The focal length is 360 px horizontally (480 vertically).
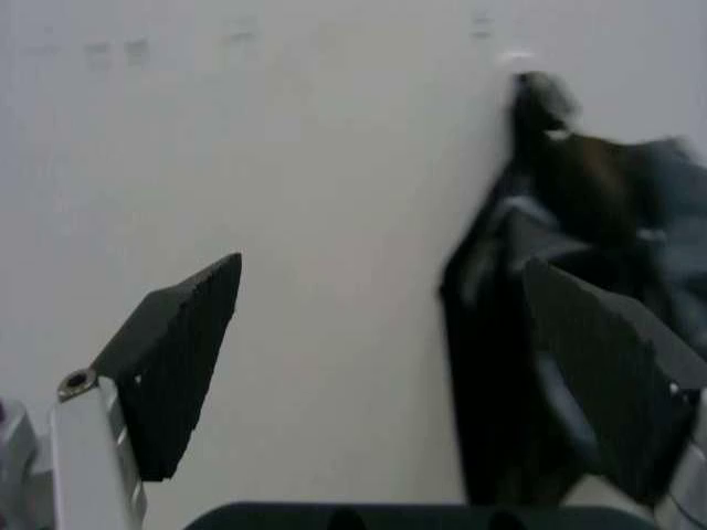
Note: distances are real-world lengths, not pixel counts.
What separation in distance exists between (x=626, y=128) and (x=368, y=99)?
0.37 m

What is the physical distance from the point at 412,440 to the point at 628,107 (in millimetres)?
436

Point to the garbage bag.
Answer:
(576, 210)

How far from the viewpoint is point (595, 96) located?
1.525 ft

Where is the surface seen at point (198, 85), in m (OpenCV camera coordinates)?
(-0.142, -0.126, 0.335)

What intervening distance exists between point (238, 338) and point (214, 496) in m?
0.11

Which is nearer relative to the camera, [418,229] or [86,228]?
[86,228]

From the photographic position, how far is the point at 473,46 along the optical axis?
0.42 m

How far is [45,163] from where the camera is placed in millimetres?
301

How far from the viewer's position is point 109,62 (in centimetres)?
31.3

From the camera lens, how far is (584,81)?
0.46 meters

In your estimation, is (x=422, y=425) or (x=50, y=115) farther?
(x=422, y=425)

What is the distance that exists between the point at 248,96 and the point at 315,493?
31.2cm

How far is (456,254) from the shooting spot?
425mm

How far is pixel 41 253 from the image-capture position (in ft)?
0.99

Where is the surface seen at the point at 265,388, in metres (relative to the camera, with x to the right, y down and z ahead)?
(-0.085, 0.093, 0.362)

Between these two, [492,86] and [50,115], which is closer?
[50,115]

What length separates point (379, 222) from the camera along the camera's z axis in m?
0.40
